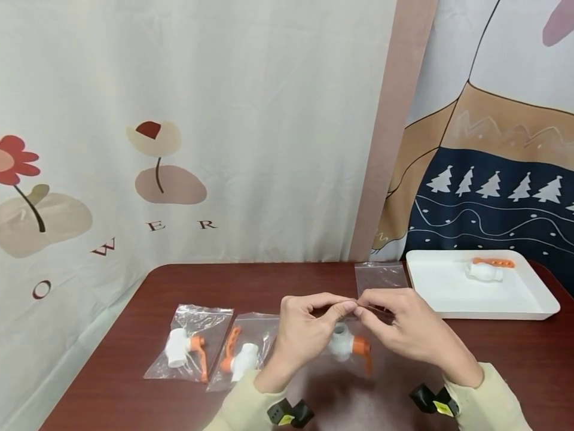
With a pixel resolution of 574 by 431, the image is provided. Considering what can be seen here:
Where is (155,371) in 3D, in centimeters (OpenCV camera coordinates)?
(-22.9, 30.4, 52.6)

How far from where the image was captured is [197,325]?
2.033 feet

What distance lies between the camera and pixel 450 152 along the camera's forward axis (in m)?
0.503

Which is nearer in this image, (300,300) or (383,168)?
(300,300)

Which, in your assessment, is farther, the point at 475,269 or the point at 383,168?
the point at 475,269

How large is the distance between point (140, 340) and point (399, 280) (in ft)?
1.912

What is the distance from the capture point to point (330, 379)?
484 mm

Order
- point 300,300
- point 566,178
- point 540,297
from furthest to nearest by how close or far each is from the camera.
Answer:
point 540,297
point 566,178
point 300,300

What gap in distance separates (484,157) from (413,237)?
0.817 feet

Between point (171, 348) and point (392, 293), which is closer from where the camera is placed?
point (392, 293)

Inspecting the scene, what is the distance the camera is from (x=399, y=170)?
0.540 meters

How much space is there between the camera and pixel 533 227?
1.903 ft

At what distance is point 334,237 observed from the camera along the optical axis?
666mm

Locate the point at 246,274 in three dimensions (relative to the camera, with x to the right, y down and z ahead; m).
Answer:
(-0.101, 0.169, 0.739)

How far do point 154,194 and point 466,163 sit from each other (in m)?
0.646

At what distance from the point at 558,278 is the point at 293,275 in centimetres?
61.0

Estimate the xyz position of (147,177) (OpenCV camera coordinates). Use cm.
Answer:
(-27.8, -8.6, 60.2)

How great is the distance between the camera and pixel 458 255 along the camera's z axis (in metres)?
0.656

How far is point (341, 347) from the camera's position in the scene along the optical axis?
41.1 centimetres

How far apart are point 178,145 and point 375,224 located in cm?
44.0

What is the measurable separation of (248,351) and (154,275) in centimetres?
38.3

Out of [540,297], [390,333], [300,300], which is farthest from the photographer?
[540,297]

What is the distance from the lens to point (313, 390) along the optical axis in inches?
18.93
